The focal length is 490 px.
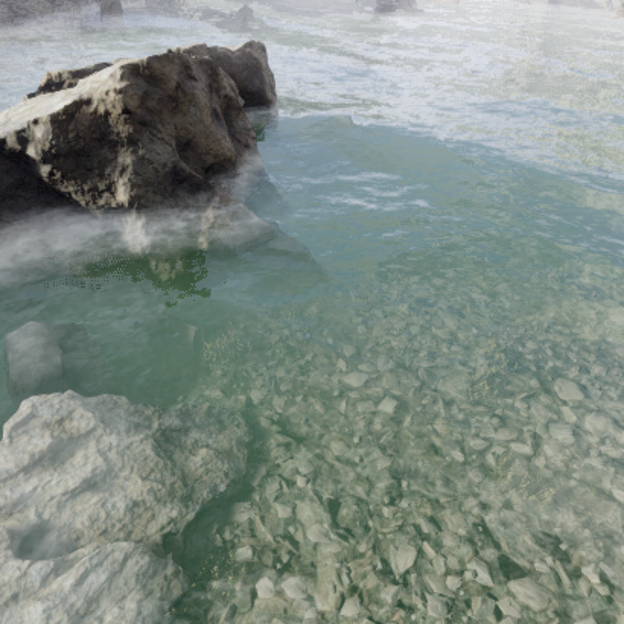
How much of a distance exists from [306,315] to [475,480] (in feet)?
8.67

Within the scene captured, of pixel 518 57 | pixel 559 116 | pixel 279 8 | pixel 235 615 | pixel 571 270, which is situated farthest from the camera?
pixel 279 8

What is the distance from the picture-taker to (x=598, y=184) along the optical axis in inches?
346

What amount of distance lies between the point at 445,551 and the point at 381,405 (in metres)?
1.42

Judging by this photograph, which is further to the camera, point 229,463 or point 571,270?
point 571,270

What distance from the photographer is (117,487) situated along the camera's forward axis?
11.8 ft

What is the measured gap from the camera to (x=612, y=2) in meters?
25.8

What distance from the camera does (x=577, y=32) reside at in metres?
22.2

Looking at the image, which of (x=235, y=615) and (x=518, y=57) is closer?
(x=235, y=615)

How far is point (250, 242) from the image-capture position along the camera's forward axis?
18.6 feet

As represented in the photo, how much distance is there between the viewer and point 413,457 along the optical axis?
4.11 metres

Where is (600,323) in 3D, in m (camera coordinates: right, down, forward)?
(3.23, 0.13, 5.19)

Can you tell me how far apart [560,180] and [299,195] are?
502cm

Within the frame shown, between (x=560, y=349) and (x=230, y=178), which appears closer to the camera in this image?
(x=560, y=349)

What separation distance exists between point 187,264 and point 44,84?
2820 millimetres

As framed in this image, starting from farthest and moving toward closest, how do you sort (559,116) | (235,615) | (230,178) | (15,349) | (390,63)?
(390,63), (559,116), (230,178), (15,349), (235,615)

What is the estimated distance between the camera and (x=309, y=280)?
246 inches

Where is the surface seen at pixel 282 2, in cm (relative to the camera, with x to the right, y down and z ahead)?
(-136, -1520, 2383)

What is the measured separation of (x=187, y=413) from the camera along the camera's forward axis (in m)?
4.24

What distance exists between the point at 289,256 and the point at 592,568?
430 cm

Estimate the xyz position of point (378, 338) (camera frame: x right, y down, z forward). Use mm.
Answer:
(744, 287, 5289)

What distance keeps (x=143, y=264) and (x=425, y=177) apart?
5.46 meters

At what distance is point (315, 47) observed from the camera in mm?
16740
